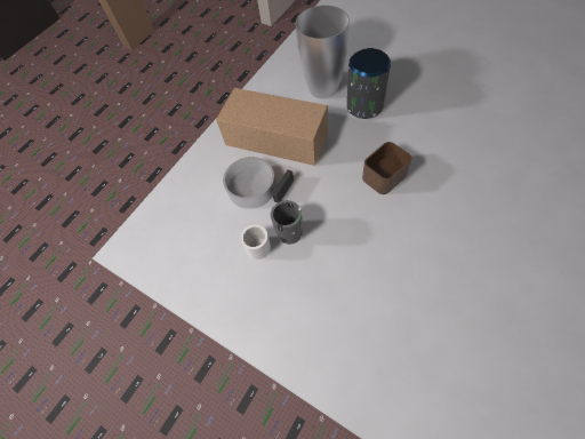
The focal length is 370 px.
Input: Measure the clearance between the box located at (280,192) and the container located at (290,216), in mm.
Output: 38
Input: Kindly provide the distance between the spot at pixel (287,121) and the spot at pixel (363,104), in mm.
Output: 158
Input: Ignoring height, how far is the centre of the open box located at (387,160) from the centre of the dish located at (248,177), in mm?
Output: 242
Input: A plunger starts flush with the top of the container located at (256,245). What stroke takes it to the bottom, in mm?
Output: 42
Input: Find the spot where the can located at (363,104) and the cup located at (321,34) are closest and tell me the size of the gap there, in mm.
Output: 17
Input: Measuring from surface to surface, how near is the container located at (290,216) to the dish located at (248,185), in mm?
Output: 50
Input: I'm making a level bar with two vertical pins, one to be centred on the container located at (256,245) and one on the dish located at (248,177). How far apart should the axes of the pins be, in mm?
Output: 123
